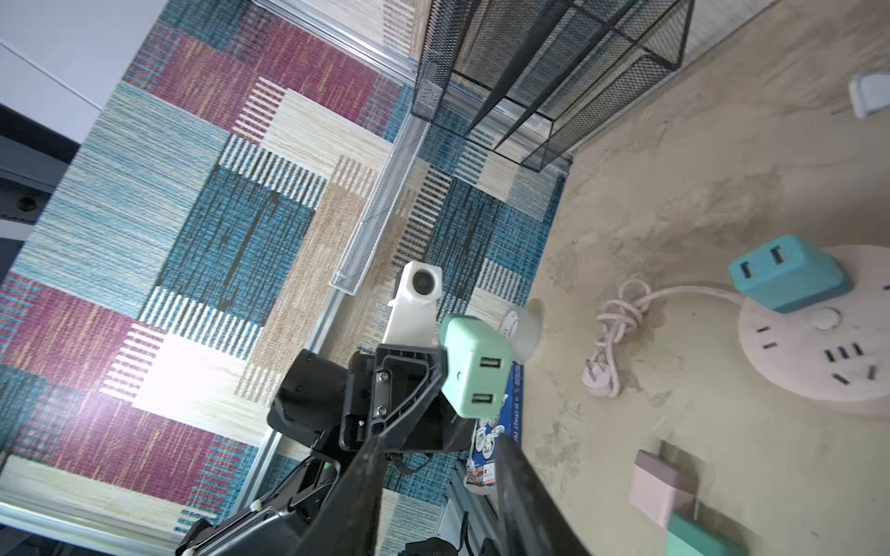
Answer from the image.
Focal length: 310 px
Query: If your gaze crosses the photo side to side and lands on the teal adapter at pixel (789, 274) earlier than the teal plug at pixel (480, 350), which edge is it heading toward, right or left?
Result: Left
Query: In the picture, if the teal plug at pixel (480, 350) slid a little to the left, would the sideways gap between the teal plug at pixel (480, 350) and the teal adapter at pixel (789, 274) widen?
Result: Yes
